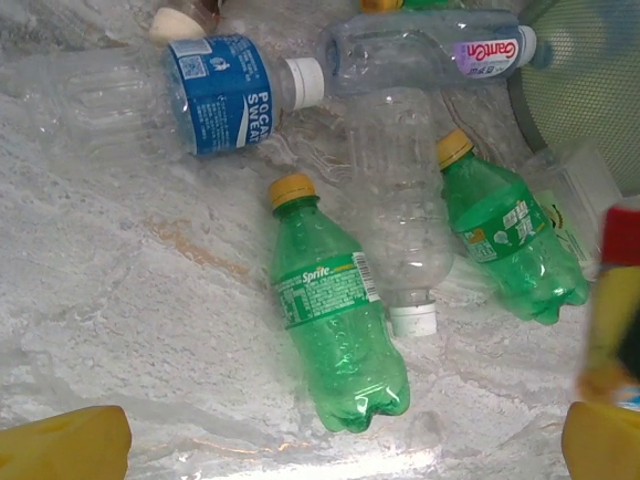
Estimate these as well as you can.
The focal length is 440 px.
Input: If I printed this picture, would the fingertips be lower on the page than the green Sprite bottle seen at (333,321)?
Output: Yes.
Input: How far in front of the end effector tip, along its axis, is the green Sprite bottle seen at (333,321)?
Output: 140 mm from the fingertips.
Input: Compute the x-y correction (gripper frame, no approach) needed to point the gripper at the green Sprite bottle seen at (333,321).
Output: It's 6 mm left and 63 mm down.
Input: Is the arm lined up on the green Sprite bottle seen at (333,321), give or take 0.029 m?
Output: no
